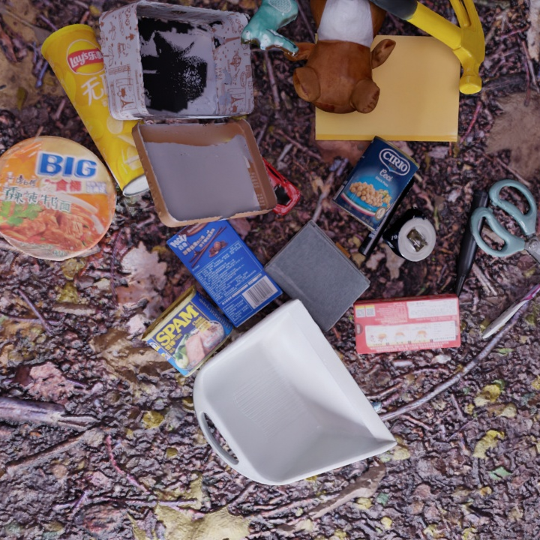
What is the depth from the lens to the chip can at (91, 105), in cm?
87.3
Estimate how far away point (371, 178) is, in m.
0.913
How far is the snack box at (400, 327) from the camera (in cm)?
100.5
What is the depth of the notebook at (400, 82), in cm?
96.3
